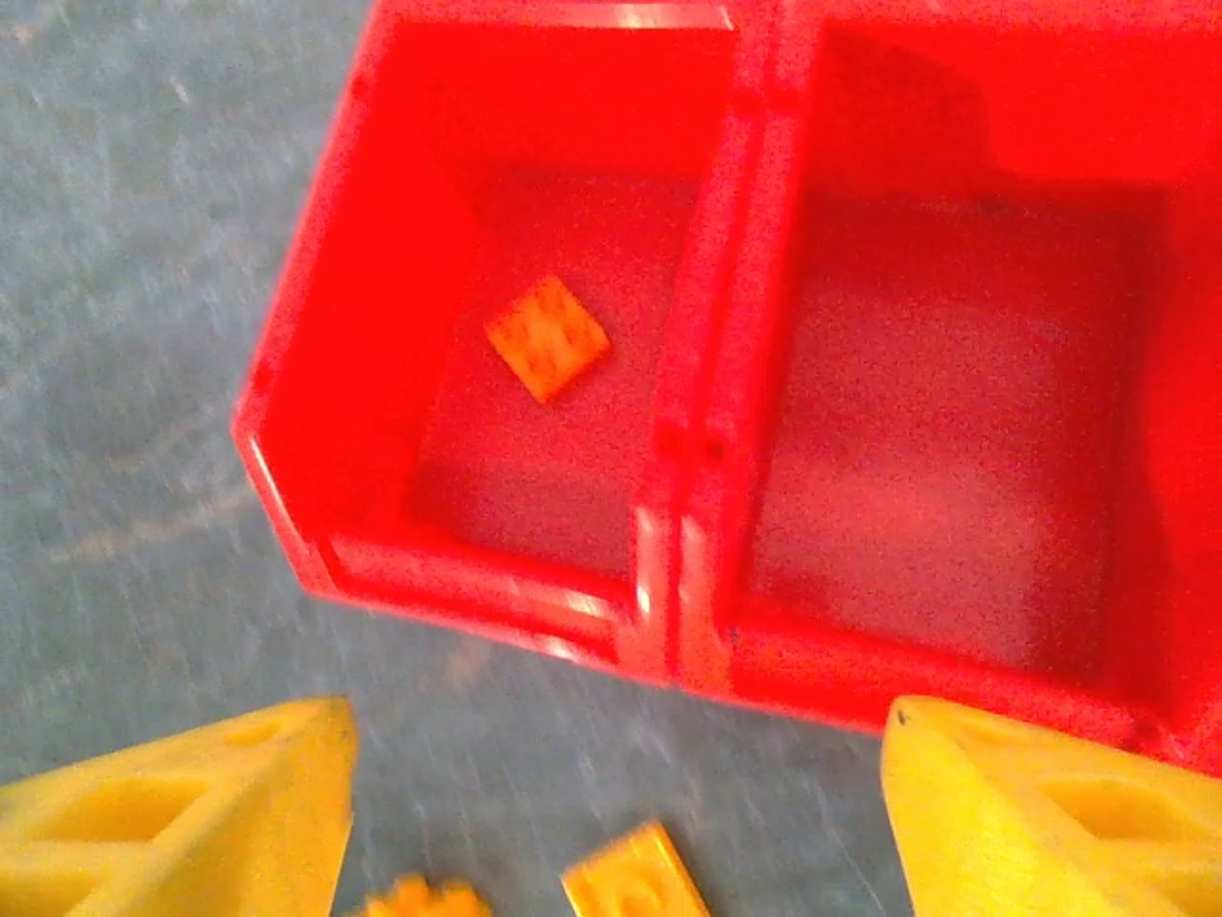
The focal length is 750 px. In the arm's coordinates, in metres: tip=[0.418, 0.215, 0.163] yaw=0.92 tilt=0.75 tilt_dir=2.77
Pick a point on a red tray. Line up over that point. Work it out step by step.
Red tray: pixel (888, 447)
Spot straight below the gripper: (723, 693)
Error right in the image: about 0.050 m
Error up in the image: about 0.071 m
Image right, in the arm's axes = (cos(yaw), sin(yaw)) = (cos(0.92), sin(0.92)) = (0.606, 0.796)
Image up, in the arm's axes = (-sin(yaw), cos(yaw)) = (-0.796, 0.606)
Move = error right * image right + error up * image up = 0.050 * (0.606, 0.796) + 0.071 * (-0.796, 0.606) = (-0.026, 0.083) m
Goal = tip + move = (0.418, 0.215) + (-0.026, 0.083) = (0.392, 0.298) m
Distance to move = sqrt((-0.026)^2 + 0.083^2) = 0.087 m
Lined up already (within 0.02 m)? 0.087 >= 0.02, so no
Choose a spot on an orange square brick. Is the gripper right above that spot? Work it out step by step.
Orange square brick: pixel (548, 339)
Spot straight below the gripper: (723, 693)
Error right in the image: about -0.057 m
Error up in the image: about 0.113 m
Image right, in the arm's axes = (cos(yaw), sin(yaw)) = (cos(0.92), sin(0.92)) = (0.606, 0.796)
Image up, in the arm's axes = (-sin(yaw), cos(yaw)) = (-0.796, 0.606)
Move = error right * image right + error up * image up = -0.057 * (0.606, 0.796) + 0.113 * (-0.796, 0.606) = (-0.124, 0.023) m
Goal = tip + move = (0.418, 0.215) + (-0.124, 0.023) = (0.294, 0.238) m
Distance to move = sqrt((-0.124)^2 + 0.023^2) = 0.126 m
Lined up (within 0.02 m)? 0.126 >= 0.02, so no
